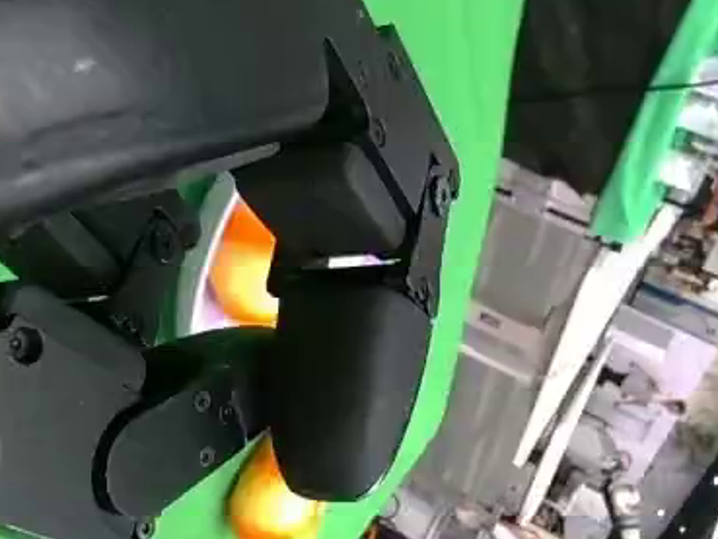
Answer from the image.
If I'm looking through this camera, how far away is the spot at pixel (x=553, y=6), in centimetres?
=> Roughly 105.5 centimetres.
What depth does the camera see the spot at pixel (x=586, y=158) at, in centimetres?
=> Roughly 116.0 centimetres.
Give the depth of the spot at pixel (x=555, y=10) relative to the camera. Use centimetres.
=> Roughly 105.7 centimetres.
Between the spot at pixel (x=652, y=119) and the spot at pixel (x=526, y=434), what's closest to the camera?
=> The spot at pixel (x=652, y=119).
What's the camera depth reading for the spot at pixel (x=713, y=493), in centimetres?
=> Roughly 520.8 centimetres.
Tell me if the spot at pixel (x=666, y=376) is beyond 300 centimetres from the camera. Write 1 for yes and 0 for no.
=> 1
